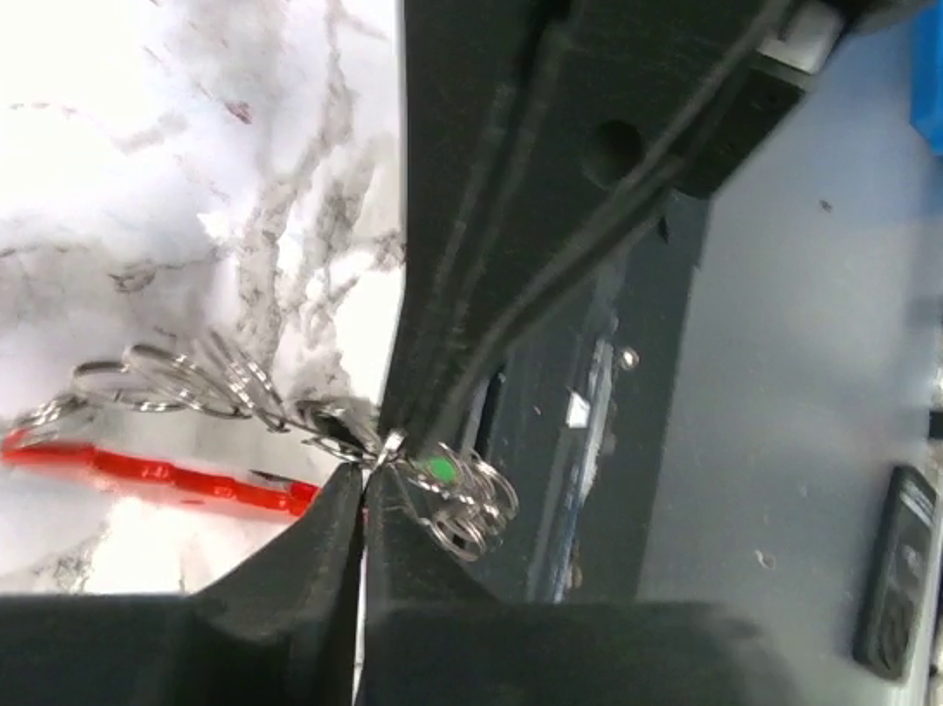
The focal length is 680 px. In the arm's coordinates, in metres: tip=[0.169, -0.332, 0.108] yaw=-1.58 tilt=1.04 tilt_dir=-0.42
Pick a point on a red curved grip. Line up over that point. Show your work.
Red curved grip: pixel (161, 482)
Spot straight below the gripper: (220, 461)
Gap right in the image ~ -0.019 m
Gap up in the image ~ -0.005 m
Image right, in the arm's axes = (cos(yaw), sin(yaw)) = (cos(-1.58), sin(-1.58)) = (-0.009, -1.000)
Image up, in the arm's axes = (-sin(yaw), cos(yaw)) = (1.000, -0.009)
Move = gap right * image right + gap up * image up = -0.019 * (-0.009, -1.000) + (-0.005) * (1.000, -0.009) = (-0.005, 0.019) m
Target = tip + move = (0.169, -0.332) + (-0.005, 0.019) = (0.164, -0.313) m
Distance to move = sqrt((-0.005)**2 + 0.019**2) = 0.01965 m
Lined up already (within 0.02 m)? 0.01965 < 0.02, so yes
